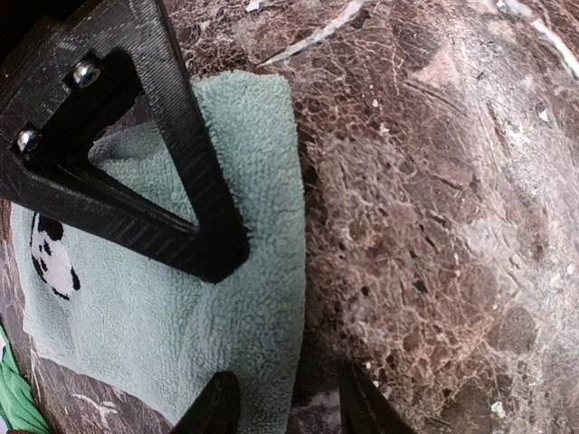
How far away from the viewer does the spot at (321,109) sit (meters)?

Estimated at 0.097 m.

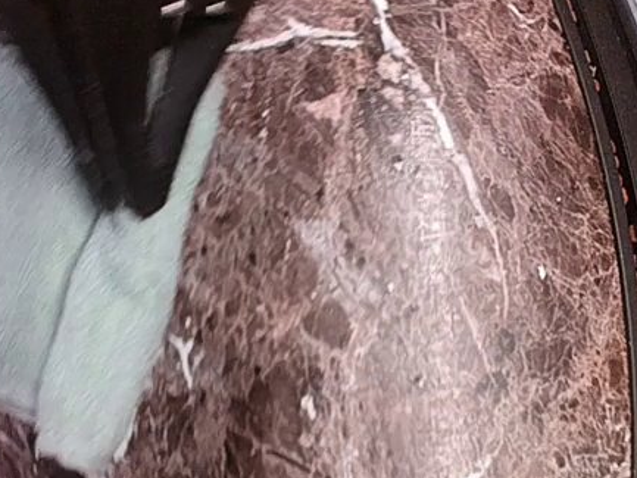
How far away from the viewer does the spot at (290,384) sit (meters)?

Estimated at 0.167 m.

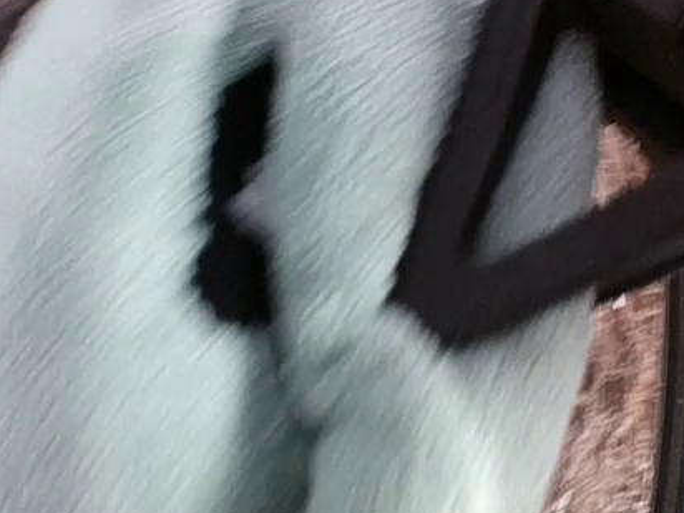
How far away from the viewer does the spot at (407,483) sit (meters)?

Estimated at 0.069 m.

